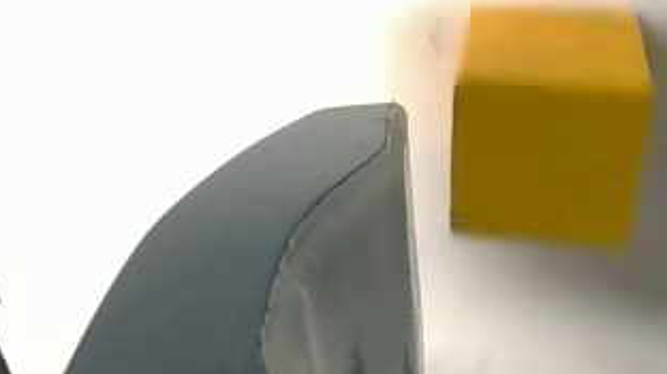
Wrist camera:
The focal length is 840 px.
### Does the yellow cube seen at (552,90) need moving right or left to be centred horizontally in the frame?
left

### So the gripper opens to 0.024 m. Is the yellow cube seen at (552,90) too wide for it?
yes

